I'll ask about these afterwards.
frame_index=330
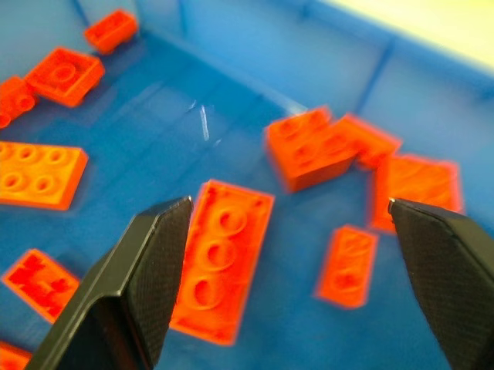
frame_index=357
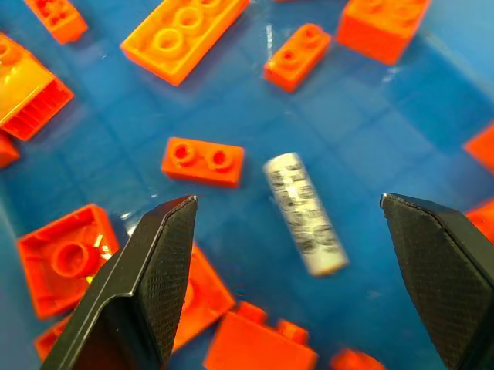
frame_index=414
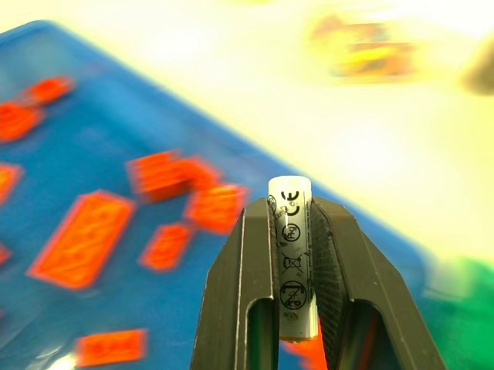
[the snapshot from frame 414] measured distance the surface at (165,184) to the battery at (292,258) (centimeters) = 16.6
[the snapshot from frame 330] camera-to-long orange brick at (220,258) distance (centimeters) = 13.7
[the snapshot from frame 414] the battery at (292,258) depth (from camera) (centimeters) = 8.8
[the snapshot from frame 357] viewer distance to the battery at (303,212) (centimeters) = 12.1
